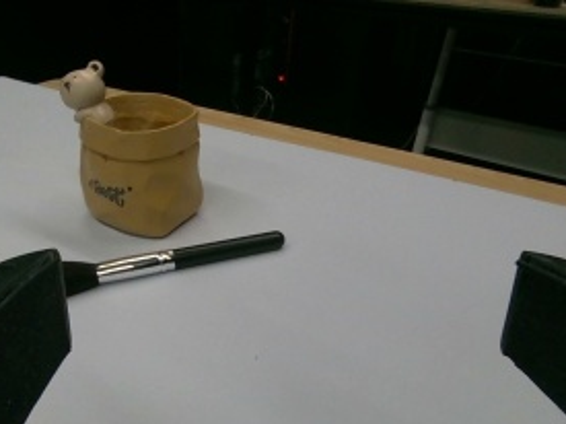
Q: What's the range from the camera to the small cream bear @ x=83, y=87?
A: around 26.5 centimetres
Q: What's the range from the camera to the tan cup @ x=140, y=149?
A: around 26.4 centimetres
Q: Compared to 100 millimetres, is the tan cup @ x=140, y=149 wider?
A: no
